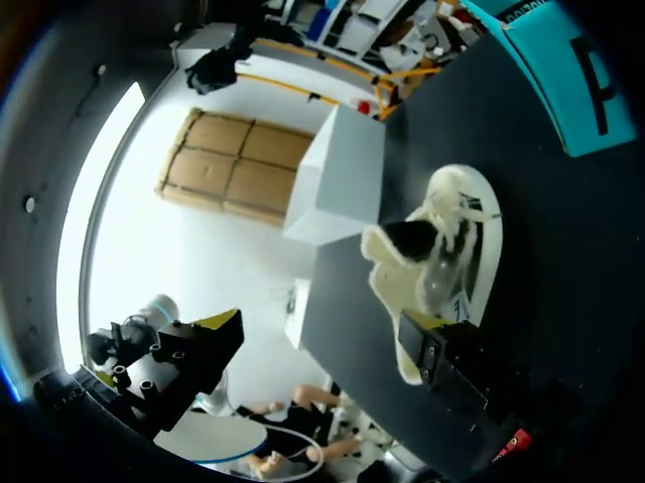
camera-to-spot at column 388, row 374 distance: 27.6 cm
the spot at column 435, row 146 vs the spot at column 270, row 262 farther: The spot at column 270, row 262
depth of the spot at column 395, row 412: 22.6 cm
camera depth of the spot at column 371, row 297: 39.2 cm
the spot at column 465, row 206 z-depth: 16.9 cm
